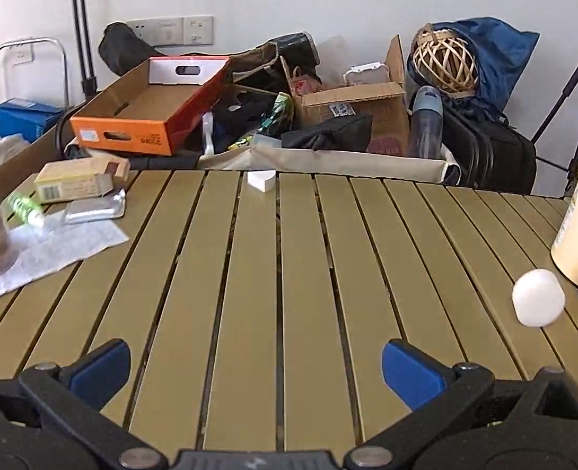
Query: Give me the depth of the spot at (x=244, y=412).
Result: It's 289 mm away.
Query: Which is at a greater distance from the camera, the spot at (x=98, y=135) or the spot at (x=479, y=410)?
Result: My answer is the spot at (x=98, y=135).
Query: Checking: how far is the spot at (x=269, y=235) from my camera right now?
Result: Close to 509 mm.
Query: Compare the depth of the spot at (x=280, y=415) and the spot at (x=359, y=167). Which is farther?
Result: That would be the spot at (x=359, y=167).
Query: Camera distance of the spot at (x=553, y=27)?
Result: Maybe 998 mm.
